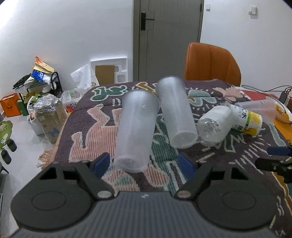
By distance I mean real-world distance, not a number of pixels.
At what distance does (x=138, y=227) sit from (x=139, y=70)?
1698mm

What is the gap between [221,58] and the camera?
0.71 metres

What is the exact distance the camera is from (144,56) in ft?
4.91

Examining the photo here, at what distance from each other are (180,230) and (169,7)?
1750 mm

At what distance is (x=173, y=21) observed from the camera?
4.100 feet

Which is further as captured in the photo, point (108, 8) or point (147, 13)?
point (147, 13)

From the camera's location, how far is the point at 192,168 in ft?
0.34

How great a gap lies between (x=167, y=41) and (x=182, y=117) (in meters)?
1.52

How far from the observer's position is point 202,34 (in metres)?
1.34

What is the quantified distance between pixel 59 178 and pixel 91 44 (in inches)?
63.35

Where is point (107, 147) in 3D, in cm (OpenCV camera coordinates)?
(-7.1, 4.9, 25.3)

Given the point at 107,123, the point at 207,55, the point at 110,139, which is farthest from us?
the point at 207,55

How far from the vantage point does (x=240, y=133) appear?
285 millimetres

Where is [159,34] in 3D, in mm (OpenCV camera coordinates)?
(175, -1018, 1336)

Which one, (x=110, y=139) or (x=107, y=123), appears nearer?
(x=110, y=139)

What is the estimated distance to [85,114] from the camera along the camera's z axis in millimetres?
333

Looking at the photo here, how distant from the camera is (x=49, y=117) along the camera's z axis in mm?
944

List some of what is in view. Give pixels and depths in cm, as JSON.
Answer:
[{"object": "orange chair", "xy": [212, 62], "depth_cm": 72.9}]
